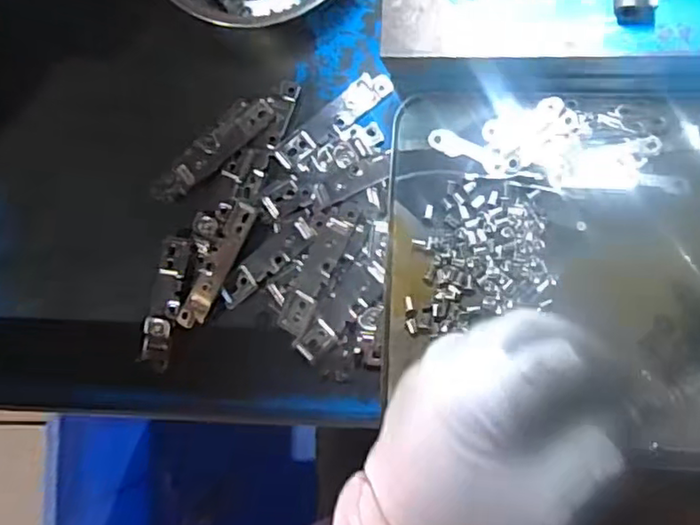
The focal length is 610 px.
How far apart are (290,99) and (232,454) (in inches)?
25.78

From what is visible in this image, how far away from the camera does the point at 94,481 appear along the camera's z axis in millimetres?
902

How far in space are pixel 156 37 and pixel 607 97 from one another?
1.131ft

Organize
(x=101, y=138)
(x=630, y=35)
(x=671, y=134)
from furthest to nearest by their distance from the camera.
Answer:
1. (x=101, y=138)
2. (x=671, y=134)
3. (x=630, y=35)

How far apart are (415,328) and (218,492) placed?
70.1cm

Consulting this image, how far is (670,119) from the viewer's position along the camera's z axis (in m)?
0.30

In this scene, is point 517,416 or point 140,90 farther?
point 140,90

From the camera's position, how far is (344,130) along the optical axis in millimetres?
413

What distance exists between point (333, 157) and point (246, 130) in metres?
0.06

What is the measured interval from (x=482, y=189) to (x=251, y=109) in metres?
0.18

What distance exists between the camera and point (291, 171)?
0.42 metres

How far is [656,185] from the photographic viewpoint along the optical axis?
0.996ft

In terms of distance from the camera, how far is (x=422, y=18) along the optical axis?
30.3 cm

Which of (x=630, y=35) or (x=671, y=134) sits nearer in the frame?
(x=630, y=35)

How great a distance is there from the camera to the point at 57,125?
482mm

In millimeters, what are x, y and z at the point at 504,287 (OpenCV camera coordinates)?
(85, 13, 324)

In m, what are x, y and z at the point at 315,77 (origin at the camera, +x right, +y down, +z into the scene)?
(-0.020, -0.127, 0.425)

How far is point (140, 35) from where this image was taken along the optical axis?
49.5 centimetres

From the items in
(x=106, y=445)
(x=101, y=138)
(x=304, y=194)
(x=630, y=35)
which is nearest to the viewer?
(x=630, y=35)

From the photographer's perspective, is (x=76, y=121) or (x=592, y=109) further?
(x=76, y=121)

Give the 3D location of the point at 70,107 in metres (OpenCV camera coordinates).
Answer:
(-0.192, -0.113, 0.485)

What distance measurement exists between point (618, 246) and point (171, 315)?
0.29 metres

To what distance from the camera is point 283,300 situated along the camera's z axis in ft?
1.36
